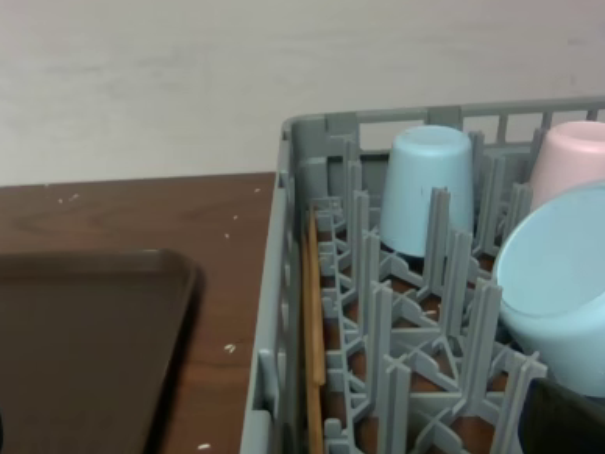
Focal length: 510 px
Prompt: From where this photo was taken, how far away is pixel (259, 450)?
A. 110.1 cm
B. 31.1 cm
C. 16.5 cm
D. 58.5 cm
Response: C. 16.5 cm

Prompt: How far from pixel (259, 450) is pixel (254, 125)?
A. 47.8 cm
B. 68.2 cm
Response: A. 47.8 cm

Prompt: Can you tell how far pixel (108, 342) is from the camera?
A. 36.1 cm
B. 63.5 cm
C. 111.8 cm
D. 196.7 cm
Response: A. 36.1 cm

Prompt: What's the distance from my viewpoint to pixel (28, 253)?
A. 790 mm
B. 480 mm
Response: B. 480 mm

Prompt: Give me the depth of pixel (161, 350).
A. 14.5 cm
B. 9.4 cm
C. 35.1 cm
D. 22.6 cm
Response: C. 35.1 cm

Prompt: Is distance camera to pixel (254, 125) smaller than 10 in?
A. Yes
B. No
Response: B. No

